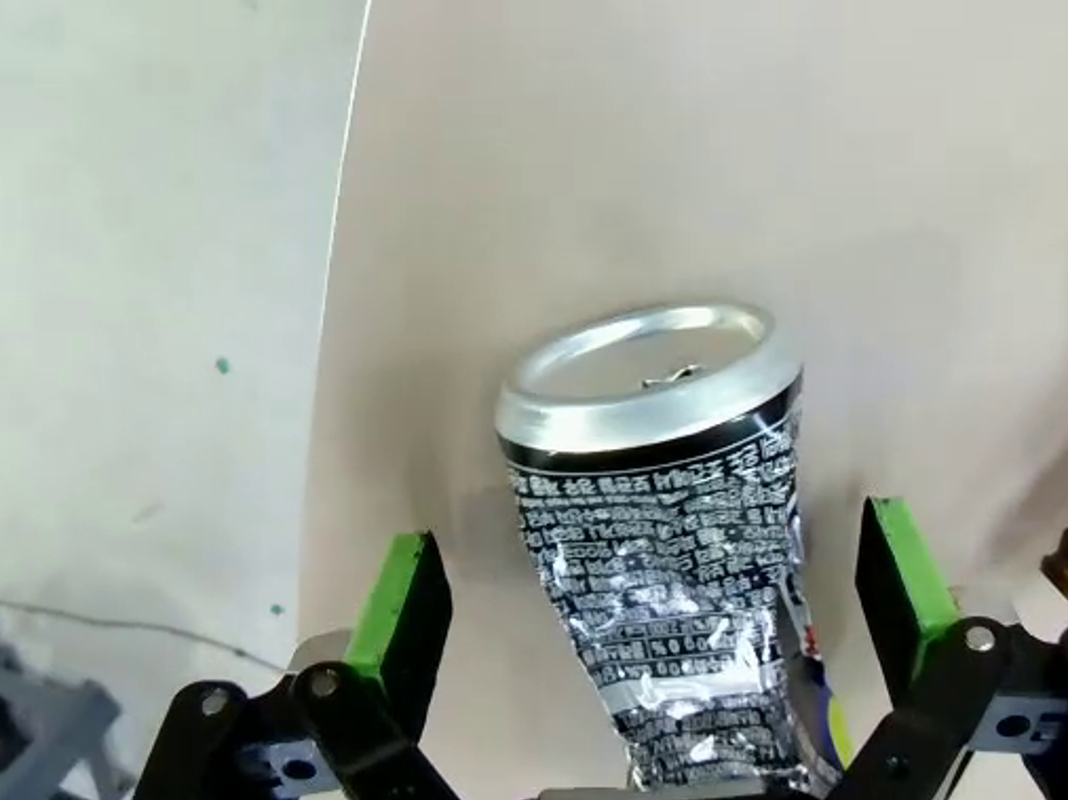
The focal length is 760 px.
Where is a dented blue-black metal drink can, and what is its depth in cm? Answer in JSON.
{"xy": [651, 423], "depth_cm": 10.3}
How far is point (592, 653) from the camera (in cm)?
12.1
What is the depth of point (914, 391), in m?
0.147
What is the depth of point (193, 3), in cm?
92.6
